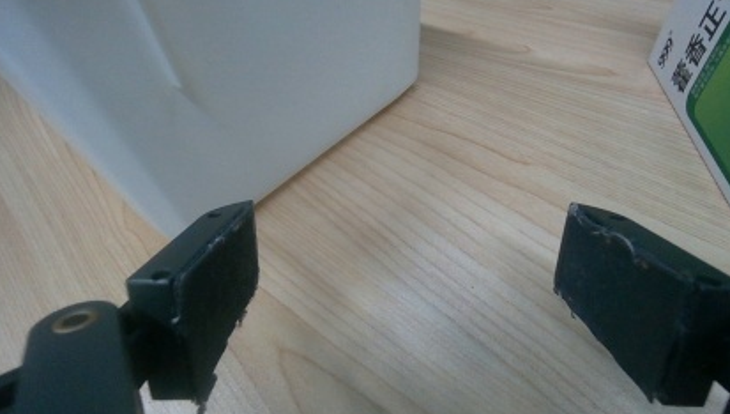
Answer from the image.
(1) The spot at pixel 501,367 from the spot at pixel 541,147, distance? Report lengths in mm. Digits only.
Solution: 107
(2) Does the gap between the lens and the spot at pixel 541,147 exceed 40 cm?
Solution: No
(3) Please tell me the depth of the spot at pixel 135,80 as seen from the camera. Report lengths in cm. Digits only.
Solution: 11
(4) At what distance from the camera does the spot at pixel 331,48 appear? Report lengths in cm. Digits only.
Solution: 16
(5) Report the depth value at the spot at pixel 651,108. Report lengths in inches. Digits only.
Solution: 7
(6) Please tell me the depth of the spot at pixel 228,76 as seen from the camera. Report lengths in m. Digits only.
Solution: 0.13
